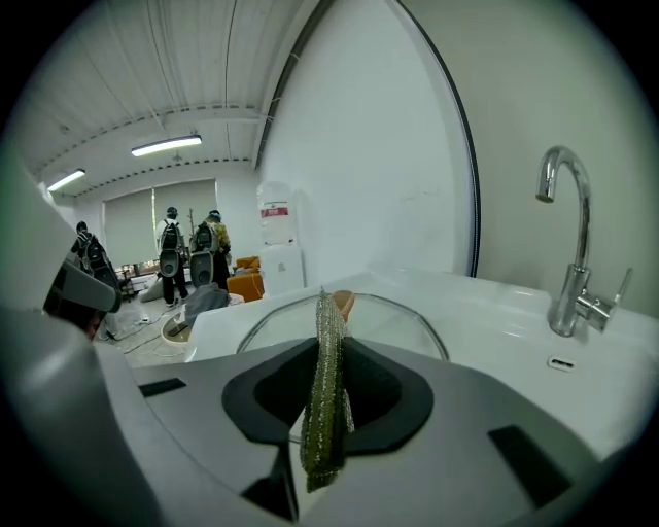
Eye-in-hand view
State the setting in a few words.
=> At a white sink indoors
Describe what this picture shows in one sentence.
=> A gripper holds a long, bumpy green vegetable above a white sink with a chrome faucet, while people wearing backpacks stand in the room behind.
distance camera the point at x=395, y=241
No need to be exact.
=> Around 18 inches.
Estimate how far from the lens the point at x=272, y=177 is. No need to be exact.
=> The depth is 81 inches.
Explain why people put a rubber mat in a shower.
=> It helps keep them from slipping on the wet floor.
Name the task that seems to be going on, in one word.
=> Washing
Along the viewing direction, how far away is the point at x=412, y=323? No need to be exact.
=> Its depth is about 9 inches.
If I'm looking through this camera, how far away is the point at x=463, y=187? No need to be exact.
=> The depth is 12 inches.
